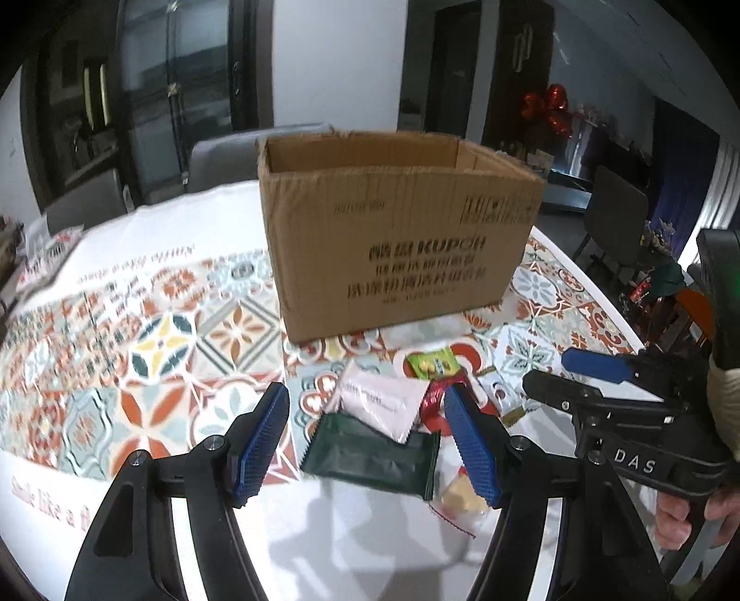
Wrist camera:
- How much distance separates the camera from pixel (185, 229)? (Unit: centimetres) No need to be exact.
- 41 cm
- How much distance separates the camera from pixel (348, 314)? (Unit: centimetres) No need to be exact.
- 24 cm
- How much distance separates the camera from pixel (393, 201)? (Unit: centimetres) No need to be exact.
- 17 cm
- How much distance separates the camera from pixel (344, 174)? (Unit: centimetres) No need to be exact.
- 15 cm
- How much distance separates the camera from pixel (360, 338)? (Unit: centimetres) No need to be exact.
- 26 cm
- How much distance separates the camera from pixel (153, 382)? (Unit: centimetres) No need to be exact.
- 21 cm
